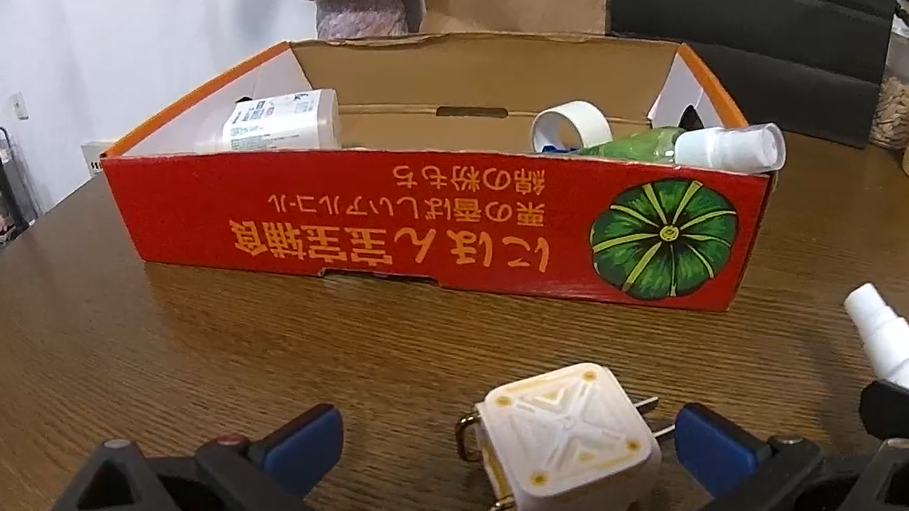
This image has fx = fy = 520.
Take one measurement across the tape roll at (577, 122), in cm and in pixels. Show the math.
Actual size ~ 4.8 cm
Edges: (531, 137), (605, 117)
Apparent size = sqrt((605 - 531)**2 + (137 - 117)**2) = 77 px
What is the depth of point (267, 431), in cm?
17.4
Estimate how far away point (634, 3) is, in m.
0.40
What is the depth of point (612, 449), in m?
0.13
